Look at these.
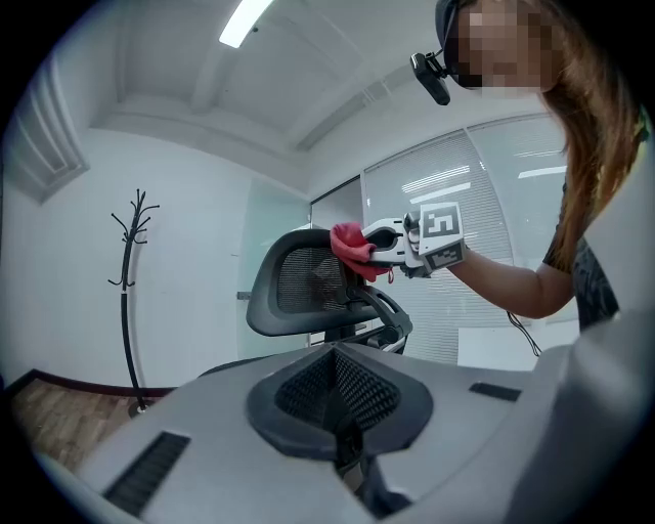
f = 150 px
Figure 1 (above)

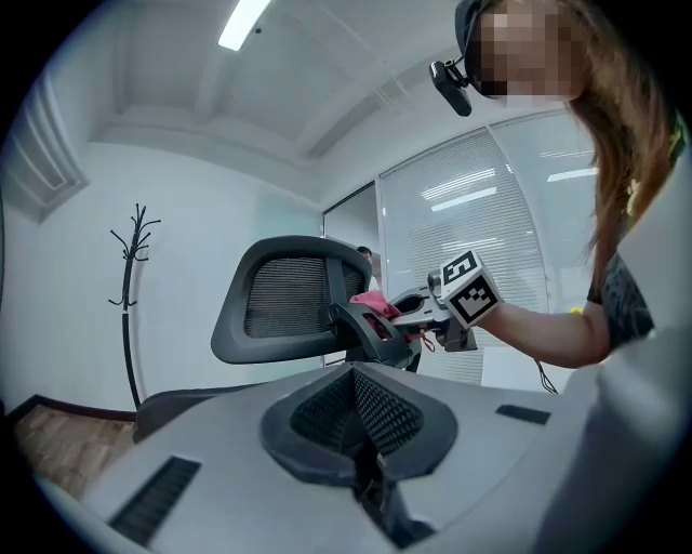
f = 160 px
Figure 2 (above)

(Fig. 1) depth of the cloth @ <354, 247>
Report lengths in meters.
The depth is 0.26 m.

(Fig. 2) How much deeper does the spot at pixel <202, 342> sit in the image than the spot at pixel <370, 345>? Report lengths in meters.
I'd say 0.92 m.

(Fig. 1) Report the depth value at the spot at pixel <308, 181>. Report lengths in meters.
2.27 m.

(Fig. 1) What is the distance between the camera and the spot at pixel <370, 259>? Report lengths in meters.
Depth: 0.26 m.

